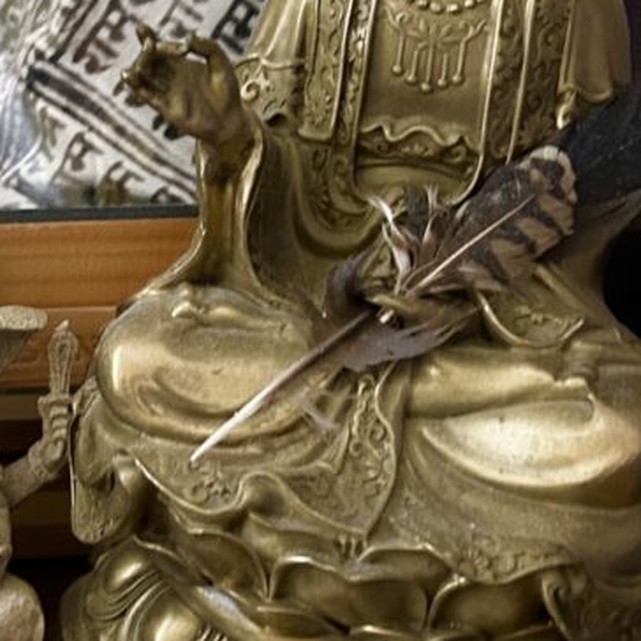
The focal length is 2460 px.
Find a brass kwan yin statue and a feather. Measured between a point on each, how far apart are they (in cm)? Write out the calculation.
Brass kwan yin statue: at (455, 441), depth ≈ 50.6 cm
Feather: at (434, 272), depth ≈ 51.6 cm
Offset in the image plane ≈ 3.4 cm
Depth offset = 51.6 - 50.6 = 1.0 cm
Distance = √(offset in the image plane² + depth offset²) = √(3.4² + 1.0²) = 3.5 cm
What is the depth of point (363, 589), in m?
0.489
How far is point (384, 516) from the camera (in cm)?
49.5
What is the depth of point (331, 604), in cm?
49.3
